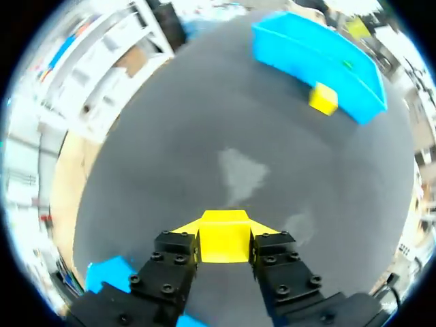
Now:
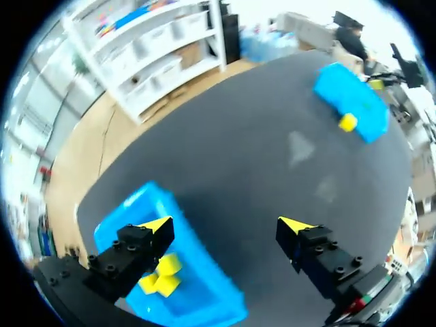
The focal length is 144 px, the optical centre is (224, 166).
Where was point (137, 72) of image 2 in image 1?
[87, 99]
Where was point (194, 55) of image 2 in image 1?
[139, 59]
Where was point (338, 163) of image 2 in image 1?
[311, 177]
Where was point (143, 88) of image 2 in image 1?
[98, 111]
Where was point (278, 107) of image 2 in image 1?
[197, 113]
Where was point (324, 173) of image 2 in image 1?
[286, 204]
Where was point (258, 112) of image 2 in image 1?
[169, 133]
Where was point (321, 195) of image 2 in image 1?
hidden
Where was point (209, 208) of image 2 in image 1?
hidden
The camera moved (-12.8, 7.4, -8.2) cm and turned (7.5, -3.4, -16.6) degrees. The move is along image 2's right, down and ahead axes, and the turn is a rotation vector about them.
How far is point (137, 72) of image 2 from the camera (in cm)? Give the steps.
Match in image 1: (87, 99)
Lens distortion: too large to triangulate
Depth ≈ 90.0 cm
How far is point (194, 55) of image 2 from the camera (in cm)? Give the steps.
Match in image 1: (139, 59)
Lens distortion: too large to triangulate
Depth ≈ 117.4 cm
